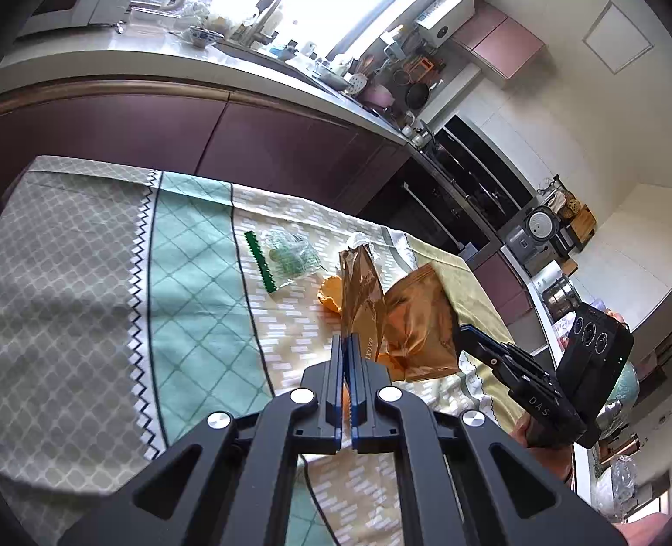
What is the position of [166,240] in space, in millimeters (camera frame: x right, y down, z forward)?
(-141, -27, 190)

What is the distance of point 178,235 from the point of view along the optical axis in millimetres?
201

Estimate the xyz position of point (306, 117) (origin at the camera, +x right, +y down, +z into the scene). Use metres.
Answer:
(-0.089, -0.451, 0.687)

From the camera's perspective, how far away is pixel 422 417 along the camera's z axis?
0.221ft

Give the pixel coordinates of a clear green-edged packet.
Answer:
[284, 258]

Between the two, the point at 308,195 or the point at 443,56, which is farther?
the point at 443,56

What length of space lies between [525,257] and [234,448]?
209.7 centimetres

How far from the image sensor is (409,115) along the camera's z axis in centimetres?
178.3

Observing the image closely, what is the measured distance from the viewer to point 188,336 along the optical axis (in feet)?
0.52

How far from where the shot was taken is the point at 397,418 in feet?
0.23

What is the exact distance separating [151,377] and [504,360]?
0.820ft

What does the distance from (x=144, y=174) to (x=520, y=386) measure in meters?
0.37

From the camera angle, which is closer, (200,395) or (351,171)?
(200,395)

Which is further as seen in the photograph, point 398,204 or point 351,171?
point 398,204

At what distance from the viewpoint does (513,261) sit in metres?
1.48

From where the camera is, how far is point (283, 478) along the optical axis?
5.0cm

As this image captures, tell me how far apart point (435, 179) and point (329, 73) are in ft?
3.04

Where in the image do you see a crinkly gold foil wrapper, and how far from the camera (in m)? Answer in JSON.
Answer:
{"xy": [360, 293], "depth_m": 0.147}

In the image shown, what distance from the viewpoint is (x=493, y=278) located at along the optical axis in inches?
61.86
